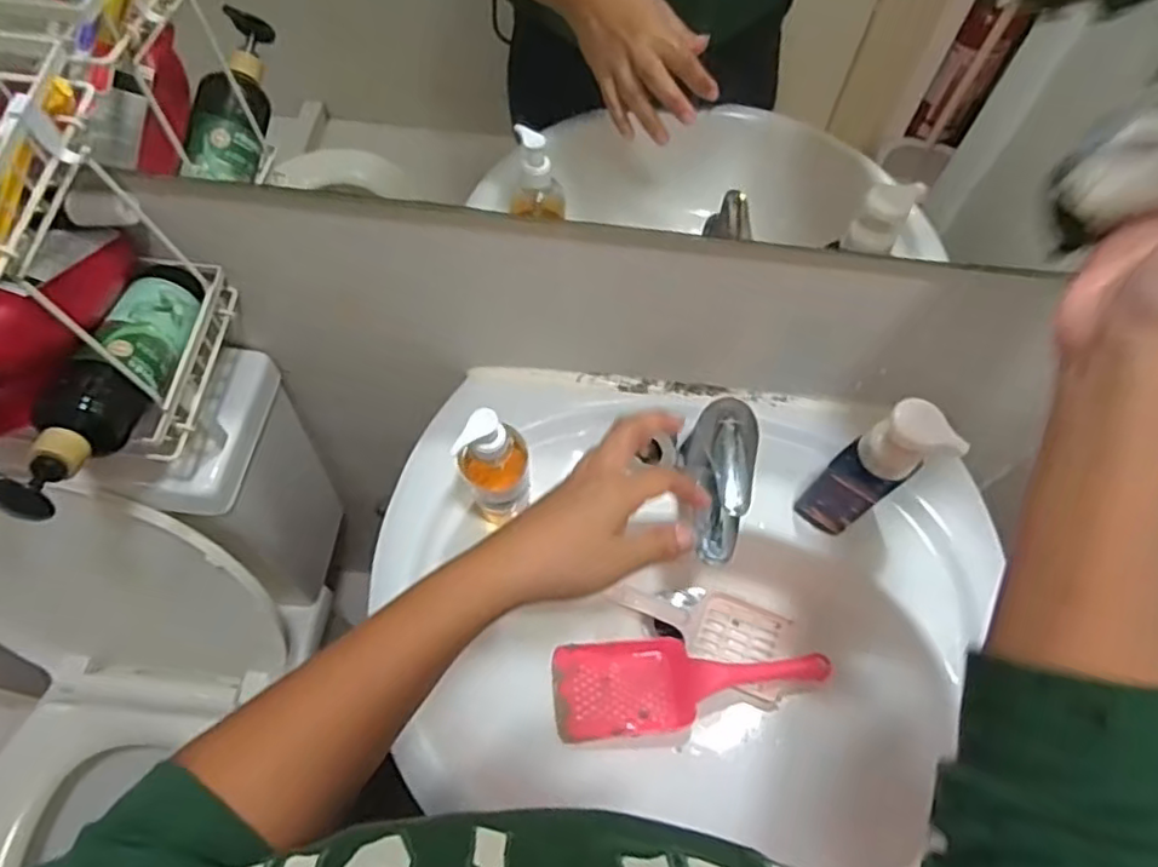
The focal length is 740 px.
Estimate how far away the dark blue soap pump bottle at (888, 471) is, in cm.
58.0
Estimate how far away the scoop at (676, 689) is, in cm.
71.8
